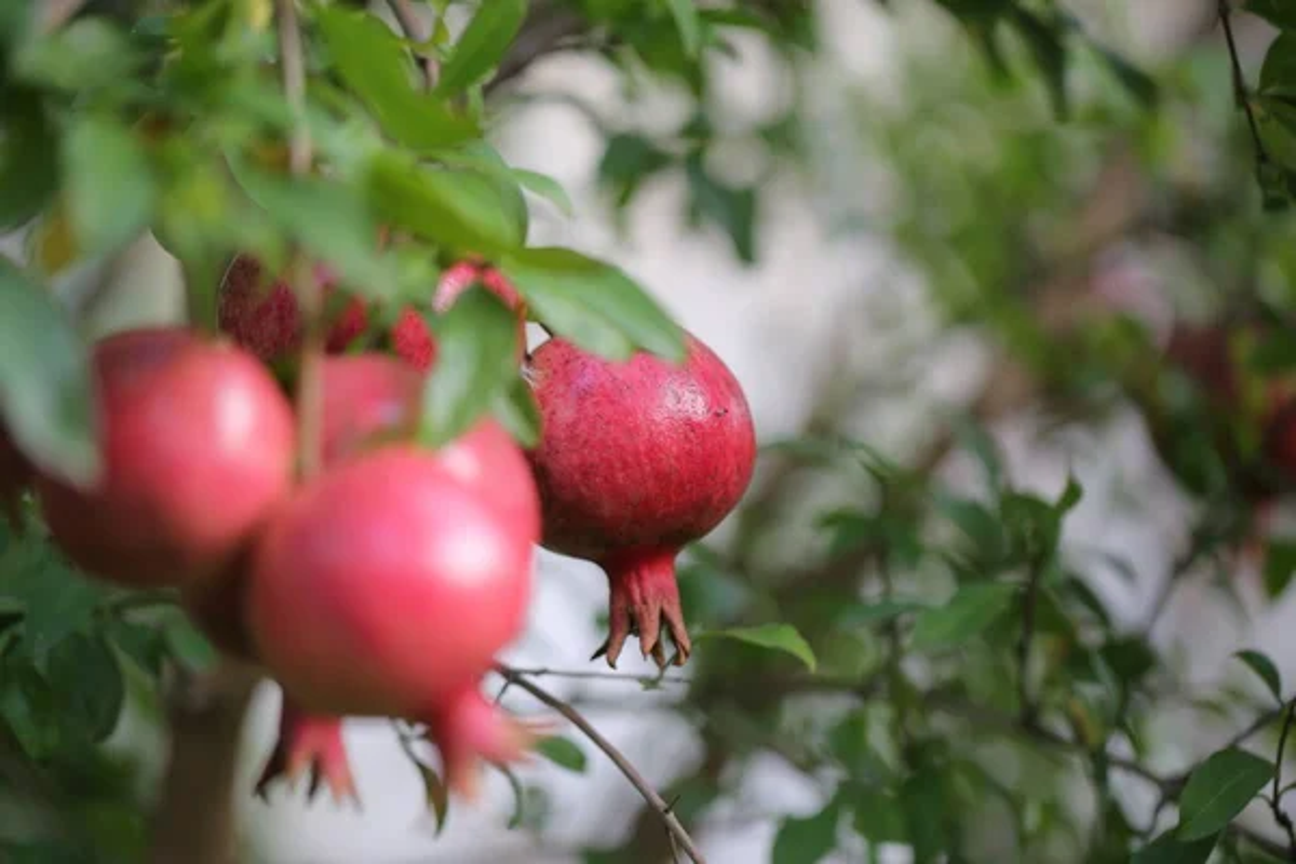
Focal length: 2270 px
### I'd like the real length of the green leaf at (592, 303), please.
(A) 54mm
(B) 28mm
A

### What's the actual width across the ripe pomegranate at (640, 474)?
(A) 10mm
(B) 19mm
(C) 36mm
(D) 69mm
D

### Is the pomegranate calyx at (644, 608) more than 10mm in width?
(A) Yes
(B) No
A

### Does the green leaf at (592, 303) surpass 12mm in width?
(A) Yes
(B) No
A

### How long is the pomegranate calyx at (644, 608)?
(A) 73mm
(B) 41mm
B

